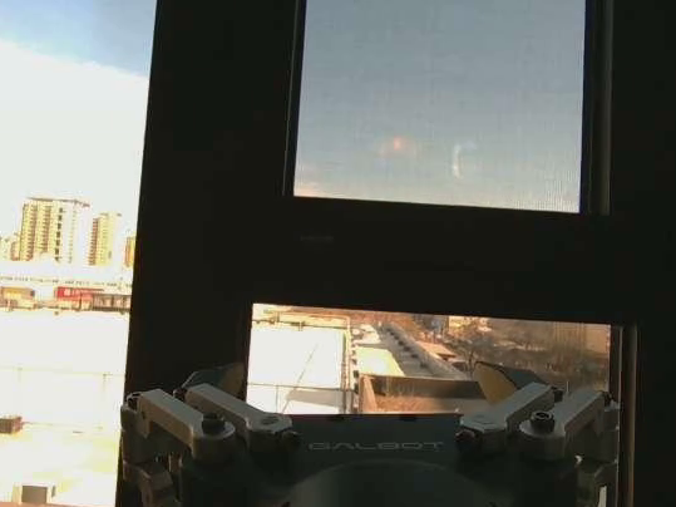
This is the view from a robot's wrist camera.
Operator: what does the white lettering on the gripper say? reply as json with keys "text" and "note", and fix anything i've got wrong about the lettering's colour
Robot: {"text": "GALBOT", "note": "the lettering looks grey, not white"}
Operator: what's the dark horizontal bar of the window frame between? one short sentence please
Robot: it's between the upper window pane and the lower one.
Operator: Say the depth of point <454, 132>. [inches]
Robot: 11.8
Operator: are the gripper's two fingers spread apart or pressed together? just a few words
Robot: spread apart
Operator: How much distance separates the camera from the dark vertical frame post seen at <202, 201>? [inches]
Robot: 12.2
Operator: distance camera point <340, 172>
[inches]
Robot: 12.0
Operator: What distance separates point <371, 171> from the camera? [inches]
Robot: 12.1
